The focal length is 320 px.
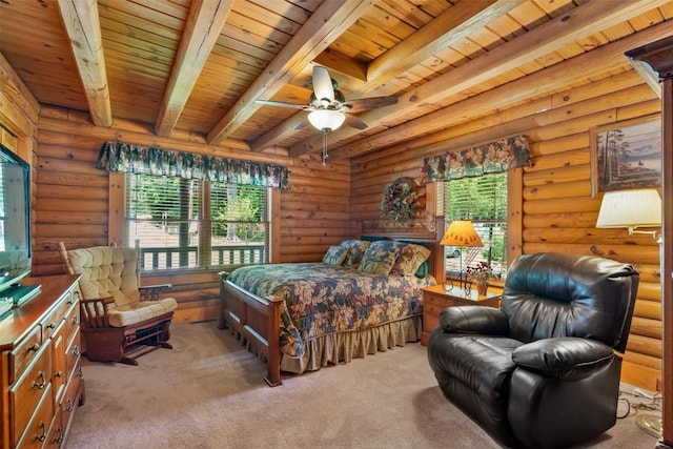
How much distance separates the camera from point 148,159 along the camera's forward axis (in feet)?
13.2

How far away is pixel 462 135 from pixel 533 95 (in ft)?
3.44

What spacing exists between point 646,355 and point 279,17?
3.69 m

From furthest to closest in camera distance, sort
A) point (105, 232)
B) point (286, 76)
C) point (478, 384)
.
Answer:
point (105, 232) → point (286, 76) → point (478, 384)

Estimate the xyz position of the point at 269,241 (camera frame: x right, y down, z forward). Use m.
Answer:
(-1.04, 0.26, 5.02)

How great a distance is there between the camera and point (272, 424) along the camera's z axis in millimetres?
2082

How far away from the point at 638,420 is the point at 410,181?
3.22 metres

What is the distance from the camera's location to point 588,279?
208 cm

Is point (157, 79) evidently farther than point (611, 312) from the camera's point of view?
Yes

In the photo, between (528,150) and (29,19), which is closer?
(29,19)

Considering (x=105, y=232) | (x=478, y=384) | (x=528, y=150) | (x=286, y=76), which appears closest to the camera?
(x=478, y=384)

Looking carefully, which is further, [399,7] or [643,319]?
[643,319]

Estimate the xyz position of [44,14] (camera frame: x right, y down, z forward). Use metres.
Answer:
(-1.82, -1.31, 2.01)

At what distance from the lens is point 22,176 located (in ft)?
6.31

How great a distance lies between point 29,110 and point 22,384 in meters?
3.34

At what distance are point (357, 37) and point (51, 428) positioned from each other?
110 inches

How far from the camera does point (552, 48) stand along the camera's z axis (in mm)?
2094

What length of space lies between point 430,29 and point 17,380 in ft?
8.69

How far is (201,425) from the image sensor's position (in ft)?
6.80

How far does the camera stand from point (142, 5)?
6.40 ft

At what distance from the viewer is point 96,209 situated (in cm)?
382

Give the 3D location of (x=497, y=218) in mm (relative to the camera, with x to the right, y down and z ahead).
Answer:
(1785, -70, 3574)

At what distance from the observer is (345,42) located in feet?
7.69
